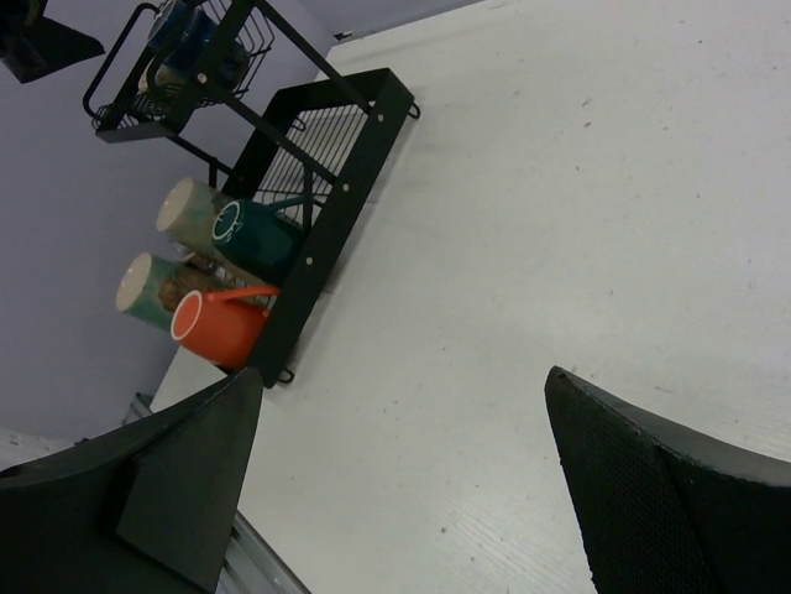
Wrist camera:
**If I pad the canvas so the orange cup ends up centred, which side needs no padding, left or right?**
right

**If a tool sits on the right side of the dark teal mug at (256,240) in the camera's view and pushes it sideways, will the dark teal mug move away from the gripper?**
yes

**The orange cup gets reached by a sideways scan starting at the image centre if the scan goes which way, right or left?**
left

